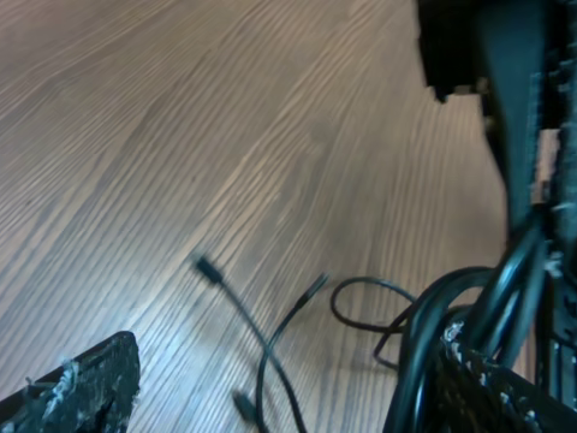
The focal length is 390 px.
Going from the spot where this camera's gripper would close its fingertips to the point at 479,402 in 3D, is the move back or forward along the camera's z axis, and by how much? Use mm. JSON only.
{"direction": "back", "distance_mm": 19}

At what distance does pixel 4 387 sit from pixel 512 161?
340mm

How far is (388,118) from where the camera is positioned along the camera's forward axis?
526 mm

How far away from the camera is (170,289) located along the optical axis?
0.339 meters

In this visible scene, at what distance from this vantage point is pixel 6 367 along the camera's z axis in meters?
0.281

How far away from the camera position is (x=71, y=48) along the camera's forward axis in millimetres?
449

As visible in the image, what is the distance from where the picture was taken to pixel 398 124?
52.6 centimetres

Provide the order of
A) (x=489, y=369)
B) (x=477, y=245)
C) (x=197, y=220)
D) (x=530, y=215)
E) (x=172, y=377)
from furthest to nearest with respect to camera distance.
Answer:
1. (x=477, y=245)
2. (x=197, y=220)
3. (x=172, y=377)
4. (x=530, y=215)
5. (x=489, y=369)

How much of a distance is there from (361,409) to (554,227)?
274 mm

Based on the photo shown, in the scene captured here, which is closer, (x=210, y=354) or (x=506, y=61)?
(x=506, y=61)

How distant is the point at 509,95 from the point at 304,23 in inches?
21.32

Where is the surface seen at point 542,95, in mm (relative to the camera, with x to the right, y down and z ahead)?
(77, -36, 115)

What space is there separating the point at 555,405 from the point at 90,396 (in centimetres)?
8.2

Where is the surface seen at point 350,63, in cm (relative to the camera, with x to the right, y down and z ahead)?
(9.0, -22.4, 56.8)

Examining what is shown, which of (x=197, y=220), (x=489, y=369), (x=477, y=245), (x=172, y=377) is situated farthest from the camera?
(x=477, y=245)

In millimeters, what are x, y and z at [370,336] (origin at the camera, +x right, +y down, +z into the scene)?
(77, 111, 362)

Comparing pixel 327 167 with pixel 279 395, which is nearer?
pixel 279 395

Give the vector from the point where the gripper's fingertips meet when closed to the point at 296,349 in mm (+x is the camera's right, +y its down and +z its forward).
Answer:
(6, 82, 244)

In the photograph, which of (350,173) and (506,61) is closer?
(506,61)

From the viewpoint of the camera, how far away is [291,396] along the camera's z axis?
31.8cm

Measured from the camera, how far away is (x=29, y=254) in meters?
0.324

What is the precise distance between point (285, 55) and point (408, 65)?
0.658 ft

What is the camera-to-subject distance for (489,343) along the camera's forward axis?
0.309 feet

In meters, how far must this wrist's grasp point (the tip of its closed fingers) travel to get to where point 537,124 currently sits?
0.095

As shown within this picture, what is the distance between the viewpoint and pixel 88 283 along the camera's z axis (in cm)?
32.5

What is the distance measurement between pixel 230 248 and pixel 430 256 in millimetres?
219

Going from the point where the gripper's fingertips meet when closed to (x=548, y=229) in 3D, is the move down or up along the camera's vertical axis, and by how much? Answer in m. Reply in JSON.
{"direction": "up", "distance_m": 0.030}
